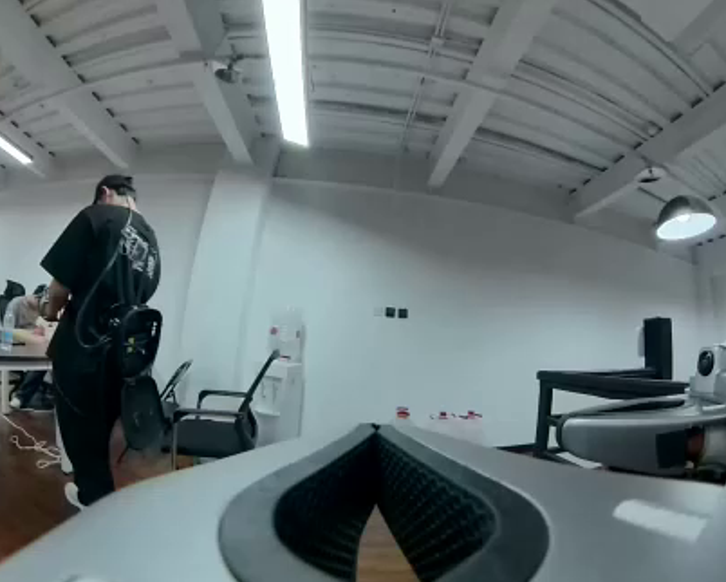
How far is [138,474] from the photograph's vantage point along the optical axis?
128.3cm

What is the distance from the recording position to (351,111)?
2.077 meters

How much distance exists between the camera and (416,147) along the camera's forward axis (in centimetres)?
247.3

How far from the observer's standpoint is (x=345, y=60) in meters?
1.598

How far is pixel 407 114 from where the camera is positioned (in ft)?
6.884

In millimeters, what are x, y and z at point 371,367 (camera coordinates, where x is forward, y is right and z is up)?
(2382, 72, -689)

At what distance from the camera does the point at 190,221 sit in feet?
8.067

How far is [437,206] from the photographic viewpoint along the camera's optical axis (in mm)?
2632

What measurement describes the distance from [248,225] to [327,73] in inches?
55.15

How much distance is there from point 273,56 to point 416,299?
6.886 ft

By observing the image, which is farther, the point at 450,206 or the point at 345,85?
the point at 450,206

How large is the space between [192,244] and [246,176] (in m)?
0.852

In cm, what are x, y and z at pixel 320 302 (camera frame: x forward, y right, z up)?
(243.9, -38.3, -10.5)

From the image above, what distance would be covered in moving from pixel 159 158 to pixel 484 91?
3.254 meters

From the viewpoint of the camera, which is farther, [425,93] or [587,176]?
[587,176]

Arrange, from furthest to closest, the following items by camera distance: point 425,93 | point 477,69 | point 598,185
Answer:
point 598,185 → point 425,93 → point 477,69

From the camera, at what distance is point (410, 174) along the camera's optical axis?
8.626 ft
